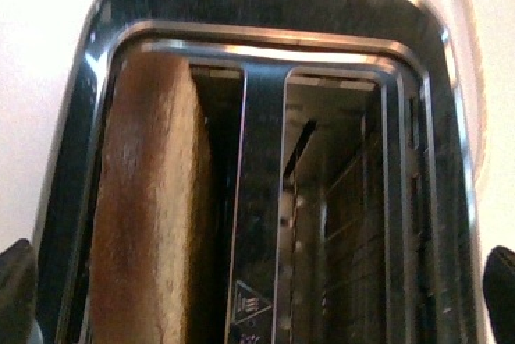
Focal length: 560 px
Q: Does the ray from the fingers go within 2 centimeters of the bread at (149, 284)? Reply YES or NO.
A: NO
Q: How much farther forward along the approach axis is the bread at (149, 284) than the fingertips?
A: Approx. 3.1 centimeters
